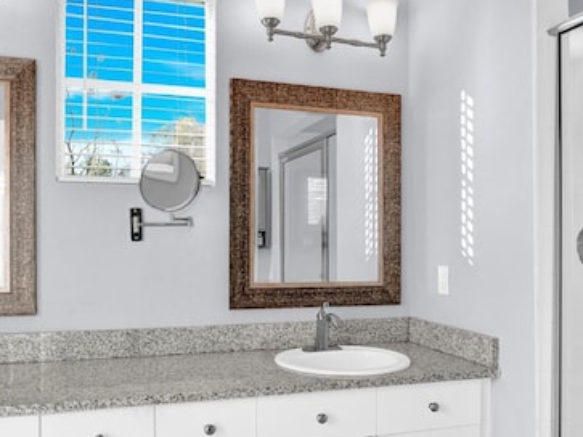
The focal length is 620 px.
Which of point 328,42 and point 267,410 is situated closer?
point 267,410

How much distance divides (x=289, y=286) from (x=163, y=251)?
53 cm

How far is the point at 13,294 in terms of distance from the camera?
7.00ft

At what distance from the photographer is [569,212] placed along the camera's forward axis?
1888mm

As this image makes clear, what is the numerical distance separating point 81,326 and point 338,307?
101 centimetres

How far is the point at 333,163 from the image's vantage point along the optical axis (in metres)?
2.55

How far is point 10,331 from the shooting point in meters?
2.14

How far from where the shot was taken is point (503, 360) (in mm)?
2102

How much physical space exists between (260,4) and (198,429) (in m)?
1.56

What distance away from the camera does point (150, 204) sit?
2282mm

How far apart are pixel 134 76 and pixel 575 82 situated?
4.95 ft

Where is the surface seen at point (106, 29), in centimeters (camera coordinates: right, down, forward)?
(-68, -70, 228)

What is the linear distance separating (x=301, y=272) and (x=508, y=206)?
0.84m

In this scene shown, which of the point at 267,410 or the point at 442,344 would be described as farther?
the point at 442,344

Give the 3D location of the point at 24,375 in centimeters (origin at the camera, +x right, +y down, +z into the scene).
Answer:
(-86, 50, 195)

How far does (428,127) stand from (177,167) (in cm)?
104

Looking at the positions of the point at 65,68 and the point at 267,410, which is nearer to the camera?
the point at 267,410

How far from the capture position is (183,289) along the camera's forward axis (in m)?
2.35

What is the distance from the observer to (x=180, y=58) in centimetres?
236

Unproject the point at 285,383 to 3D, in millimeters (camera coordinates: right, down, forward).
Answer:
(-21, 509, 1894)

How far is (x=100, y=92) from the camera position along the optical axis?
7.41 ft
